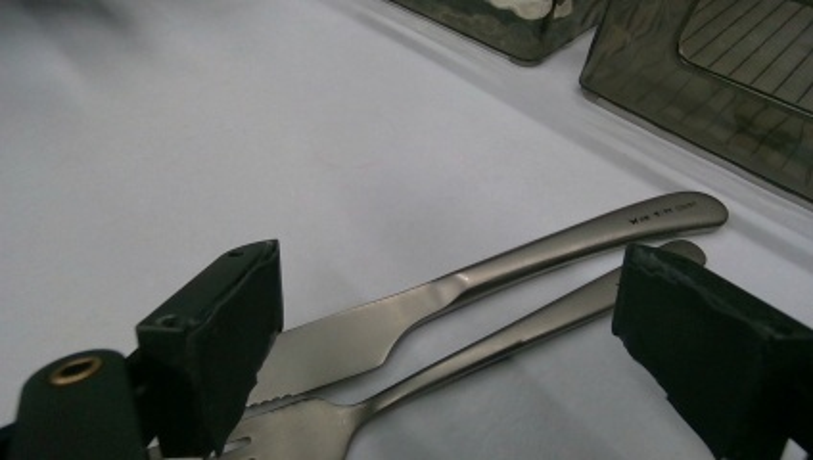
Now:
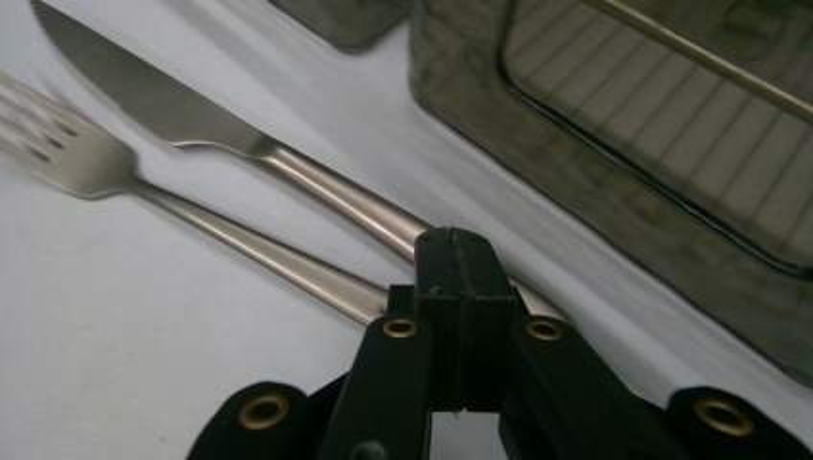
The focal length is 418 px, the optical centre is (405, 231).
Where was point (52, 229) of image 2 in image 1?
[334, 154]
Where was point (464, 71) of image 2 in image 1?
[641, 56]
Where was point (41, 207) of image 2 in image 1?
[323, 142]
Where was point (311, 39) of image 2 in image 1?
[494, 56]
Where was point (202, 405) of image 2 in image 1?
[469, 257]
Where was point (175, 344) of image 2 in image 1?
[440, 221]
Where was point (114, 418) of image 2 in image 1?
[407, 261]
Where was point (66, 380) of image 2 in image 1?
[366, 238]
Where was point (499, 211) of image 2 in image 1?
[660, 157]
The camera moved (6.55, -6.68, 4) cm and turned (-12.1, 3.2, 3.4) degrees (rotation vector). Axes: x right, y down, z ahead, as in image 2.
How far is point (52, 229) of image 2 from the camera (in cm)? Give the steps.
Match in image 1: (334, 154)
Lens distortion: small
Corrected for the turn = (334, 154) rotated by (12.1, -3.2, -3.4) degrees = (297, 62)
Shift in x = 297 − 52 = 245 px
Pixels from centre = 297 − 405 = -108 px
Depth = (focal length × move right − pixels from centre × move ahead) ÷ shift = (418 × 6.55 − (-108) × 4) ÷ 245 = (2737.9 − (-432)) ÷ 245 = 3169.9 ÷ 245 = 12.9 cm
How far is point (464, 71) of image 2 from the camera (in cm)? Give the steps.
Match in image 1: (641, 56)
Lens distortion: small
Corrected for the turn = (641, 56) rotated by (12.1, -3.2, -3.4) degrees = (624, -67)
Shift in x = 624 − 464 = 160 px
Pixels from centre = 624 − 405 = 219 px
Depth = (focal length × move right − pixels from centre × move ahead) ÷ shift = (418 × 6.55 − 219 × 4) ÷ 160 = (2737.9 − 876) ÷ 160 = 1861.9 ÷ 160 = 11.6 cm
